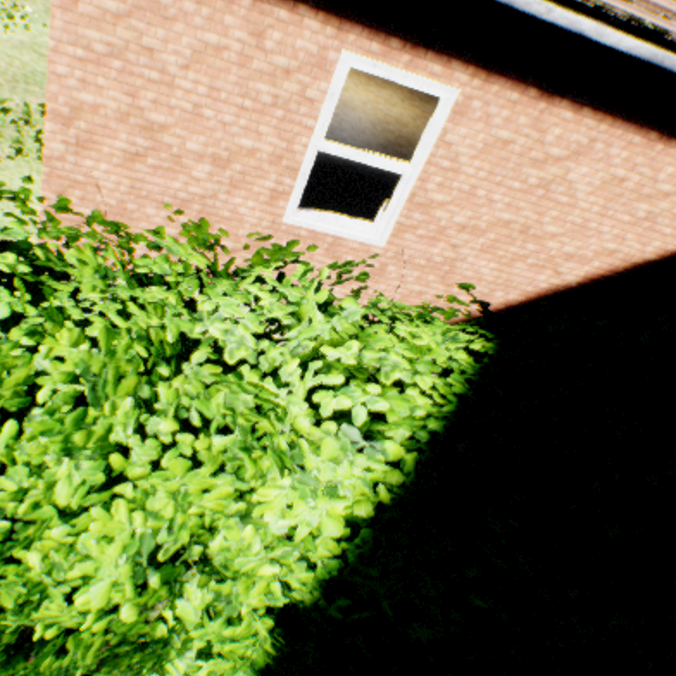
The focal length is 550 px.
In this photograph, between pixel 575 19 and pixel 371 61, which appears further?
pixel 371 61

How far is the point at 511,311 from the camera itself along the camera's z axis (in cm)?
621

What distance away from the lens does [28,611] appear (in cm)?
177

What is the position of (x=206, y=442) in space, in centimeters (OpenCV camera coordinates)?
(-38, 29, 161)

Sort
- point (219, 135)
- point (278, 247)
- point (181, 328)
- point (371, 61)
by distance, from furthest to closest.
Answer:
point (219, 135), point (371, 61), point (278, 247), point (181, 328)

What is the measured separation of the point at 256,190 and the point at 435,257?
194cm

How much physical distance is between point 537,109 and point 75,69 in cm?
375

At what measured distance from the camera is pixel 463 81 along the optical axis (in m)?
4.37

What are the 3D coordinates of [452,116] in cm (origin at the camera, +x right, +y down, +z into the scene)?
(97, -189, 456)

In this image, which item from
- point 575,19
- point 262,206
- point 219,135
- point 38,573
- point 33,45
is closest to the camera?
point 38,573

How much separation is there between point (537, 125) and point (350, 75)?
402 inches

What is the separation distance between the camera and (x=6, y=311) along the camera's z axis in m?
1.74

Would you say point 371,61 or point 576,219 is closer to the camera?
point 371,61

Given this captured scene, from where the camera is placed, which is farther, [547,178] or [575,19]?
[547,178]

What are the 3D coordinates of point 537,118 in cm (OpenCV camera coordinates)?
(171, -190, 467)

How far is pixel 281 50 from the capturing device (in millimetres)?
4028

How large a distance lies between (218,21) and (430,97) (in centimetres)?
1212

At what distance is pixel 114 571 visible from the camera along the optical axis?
1.44 meters

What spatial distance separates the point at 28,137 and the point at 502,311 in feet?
19.6

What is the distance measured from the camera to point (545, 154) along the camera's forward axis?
492cm

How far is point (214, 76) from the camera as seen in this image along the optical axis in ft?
13.4

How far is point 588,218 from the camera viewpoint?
546 cm

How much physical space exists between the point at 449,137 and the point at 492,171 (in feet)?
1.87
